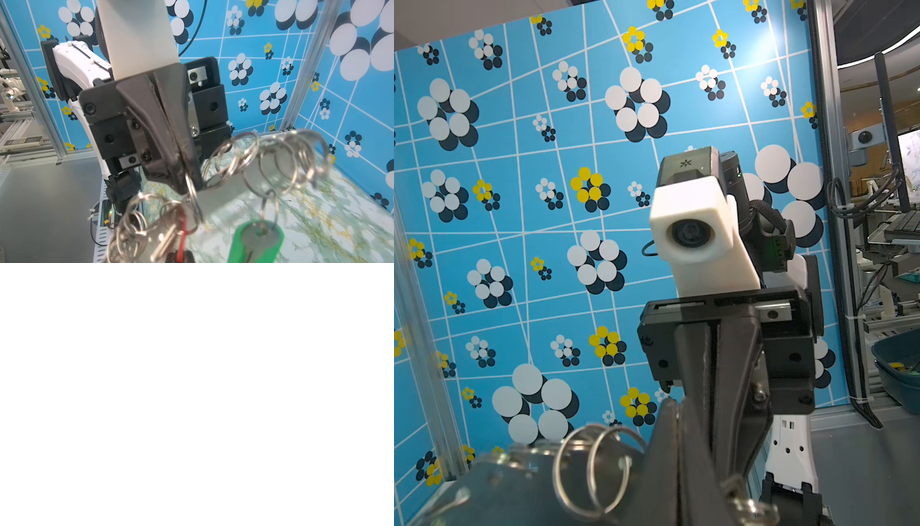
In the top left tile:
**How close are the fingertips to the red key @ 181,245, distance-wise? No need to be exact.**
9mm

